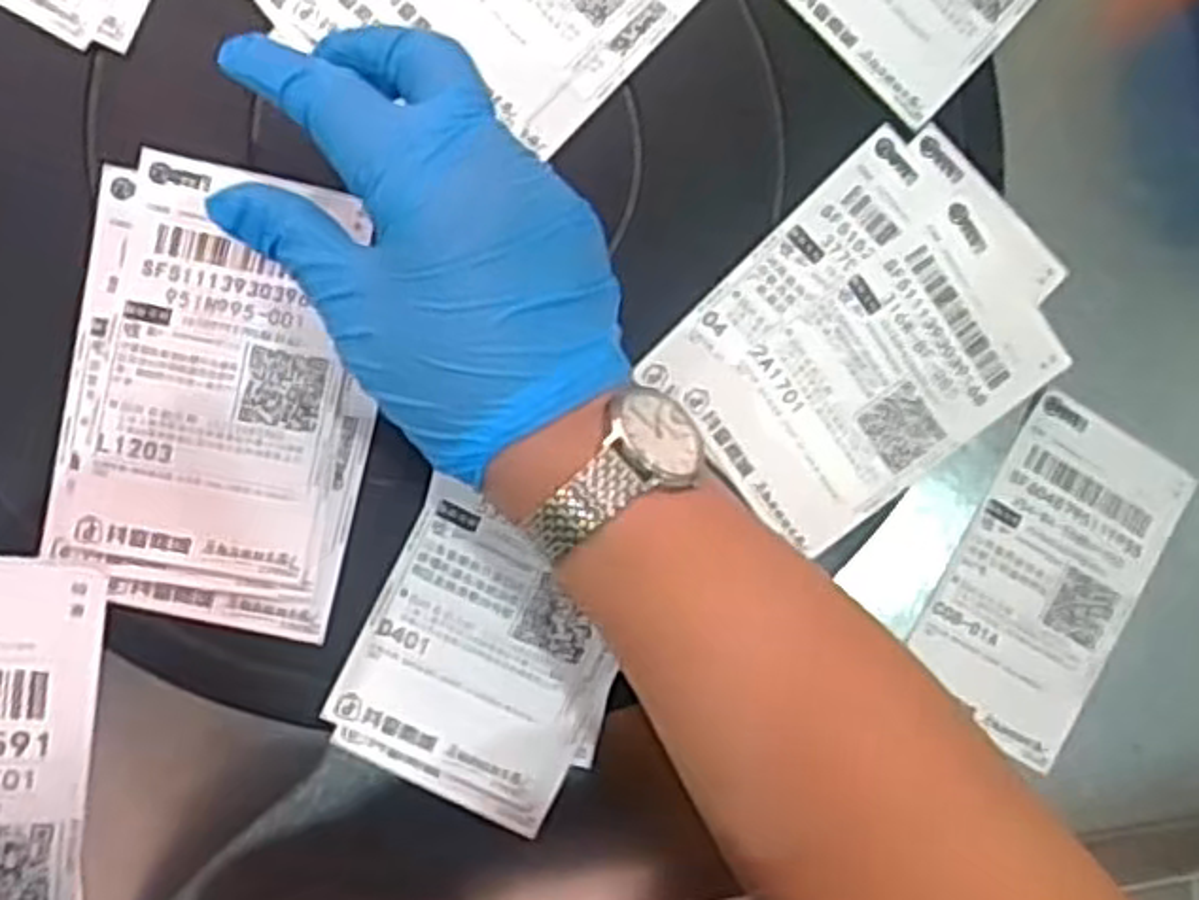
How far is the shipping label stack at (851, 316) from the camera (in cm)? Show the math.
Edges: (718, 468), (1012, 211)
Real size ≈ 14.0 cm
Apparent size = √((1012 − 718)² + (468 − 211)²) = 390 px
Focal length ≈ 1160 px
Depth = focal length × real size ÷ apparent size = 1160 × 14.0 ÷ 390 = 41.6 cm
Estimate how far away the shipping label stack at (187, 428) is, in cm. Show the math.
Edges: (256, 174), (184, 619)
Real size ≈ 14.8 cm
Apparent size = √((256 − 184)² + (619 − 174)²) = 451 px
Depth = focal length × real size ÷ apparent size = 1160 × 14.8 ÷ 451 = 38.1 cm
